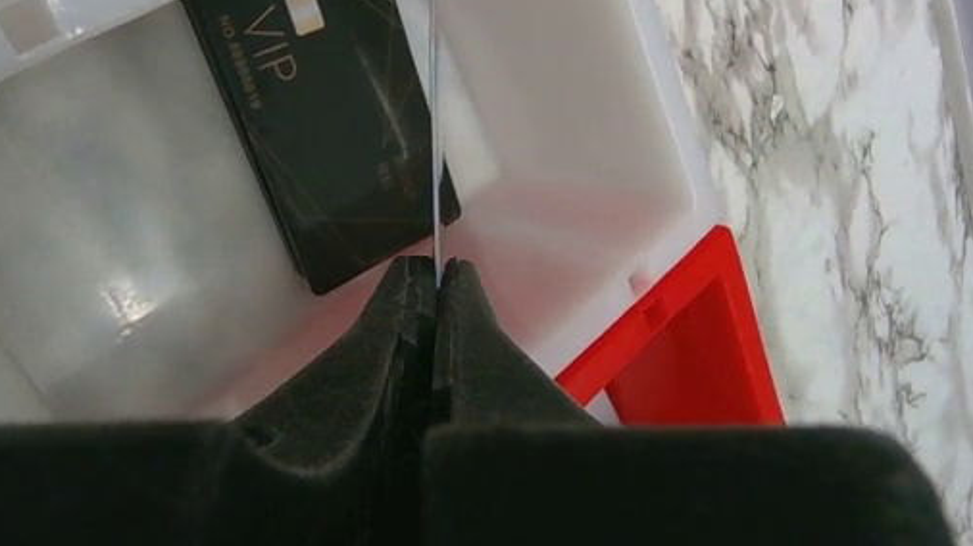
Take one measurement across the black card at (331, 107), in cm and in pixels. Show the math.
Actual size ≈ 5.4 cm
Endpoints: (245, 145), (415, 72)
Size in the image = √((415 - 245)² + (145 - 72)²) = 185 px
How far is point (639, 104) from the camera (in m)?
0.206
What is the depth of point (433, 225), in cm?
25.0
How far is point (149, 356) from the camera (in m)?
0.212
